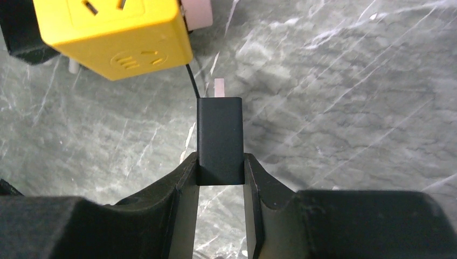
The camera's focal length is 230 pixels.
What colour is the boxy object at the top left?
Yellow, with some black

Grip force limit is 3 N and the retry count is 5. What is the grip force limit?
3 N

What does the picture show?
A dark gripper holds a small black block above a grey marbled surface, with a yellow object at the upper left.

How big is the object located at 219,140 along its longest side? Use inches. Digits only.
2.0

